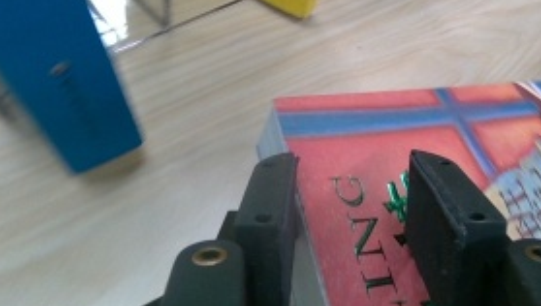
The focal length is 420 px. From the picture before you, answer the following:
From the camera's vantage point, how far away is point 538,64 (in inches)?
9.54

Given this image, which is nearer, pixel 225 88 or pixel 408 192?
pixel 408 192

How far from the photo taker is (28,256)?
0.144 metres

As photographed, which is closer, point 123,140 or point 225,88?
point 123,140

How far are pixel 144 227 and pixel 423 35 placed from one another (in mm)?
185

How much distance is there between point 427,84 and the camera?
0.218 meters

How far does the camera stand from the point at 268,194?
82 millimetres

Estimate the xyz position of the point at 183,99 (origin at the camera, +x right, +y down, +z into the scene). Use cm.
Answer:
(-3.8, -2.3, 18.8)

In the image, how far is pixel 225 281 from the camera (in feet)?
0.209

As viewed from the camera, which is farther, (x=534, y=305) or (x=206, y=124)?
(x=206, y=124)

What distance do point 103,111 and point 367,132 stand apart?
89 millimetres

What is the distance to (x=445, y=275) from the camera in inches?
2.83

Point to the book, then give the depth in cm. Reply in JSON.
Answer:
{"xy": [367, 159], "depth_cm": 9.9}

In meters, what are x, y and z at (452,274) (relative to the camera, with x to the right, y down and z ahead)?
(0.031, 0.021, 0.069)

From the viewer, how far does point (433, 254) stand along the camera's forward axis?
2.99 inches

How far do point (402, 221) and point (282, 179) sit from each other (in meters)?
0.029

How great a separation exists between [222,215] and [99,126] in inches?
2.08

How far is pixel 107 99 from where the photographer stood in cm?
14.2
